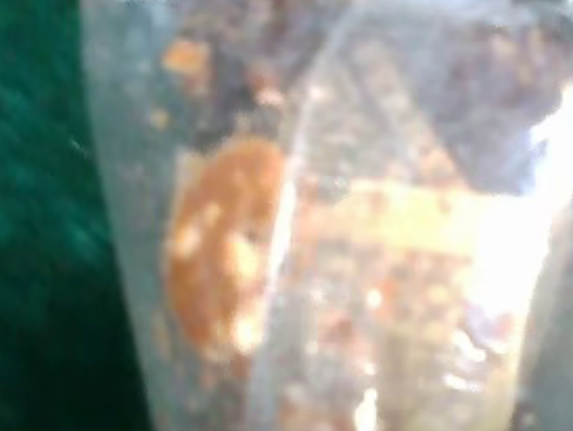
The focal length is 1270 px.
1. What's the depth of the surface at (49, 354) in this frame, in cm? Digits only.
20.5
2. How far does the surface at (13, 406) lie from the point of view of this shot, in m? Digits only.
0.205
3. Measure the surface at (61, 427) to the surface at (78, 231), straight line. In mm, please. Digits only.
32
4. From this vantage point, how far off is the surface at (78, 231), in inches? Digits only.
8.0
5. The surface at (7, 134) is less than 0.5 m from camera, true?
Yes.
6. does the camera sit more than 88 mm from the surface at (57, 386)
Yes.
